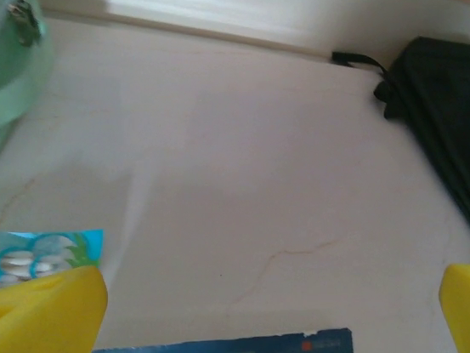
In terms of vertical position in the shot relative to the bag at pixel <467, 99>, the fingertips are further down.
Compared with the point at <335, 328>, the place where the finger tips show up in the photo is higher.
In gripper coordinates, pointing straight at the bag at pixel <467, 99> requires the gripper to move down.
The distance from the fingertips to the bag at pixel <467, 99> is 16.8 inches.
